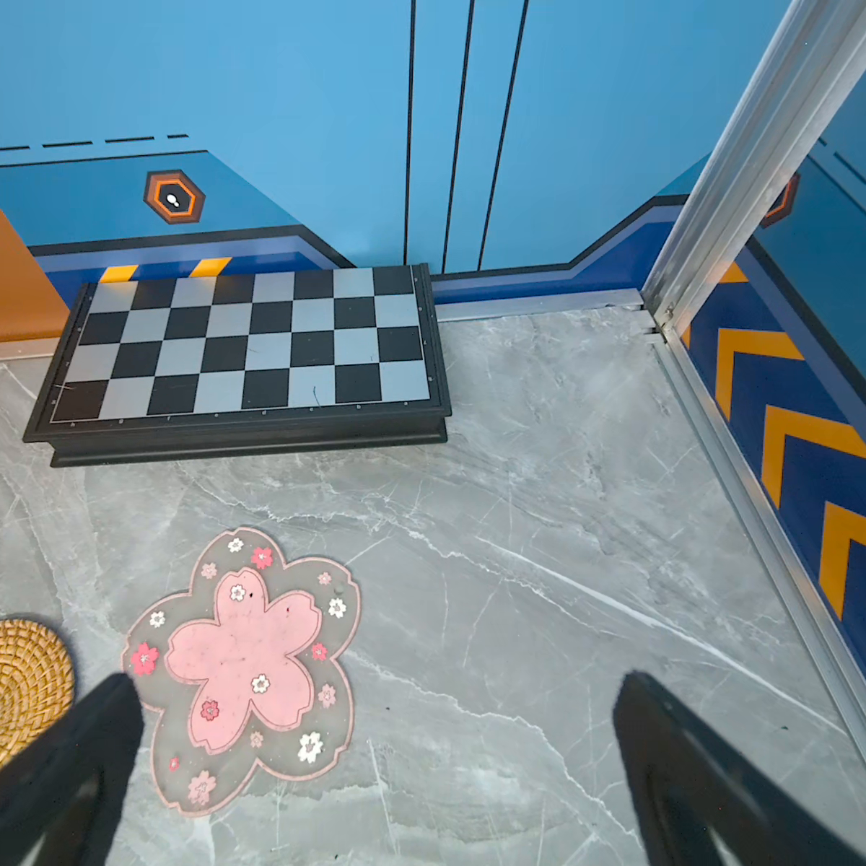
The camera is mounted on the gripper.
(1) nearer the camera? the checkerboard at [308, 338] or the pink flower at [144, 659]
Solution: Closer: the pink flower
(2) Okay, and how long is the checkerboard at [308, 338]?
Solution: 29.6 centimetres or so.
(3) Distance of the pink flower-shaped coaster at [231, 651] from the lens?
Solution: It's roughly 31.1 centimetres from the lens.
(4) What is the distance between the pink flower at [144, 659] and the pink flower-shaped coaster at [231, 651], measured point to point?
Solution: approx 5.5 centimetres
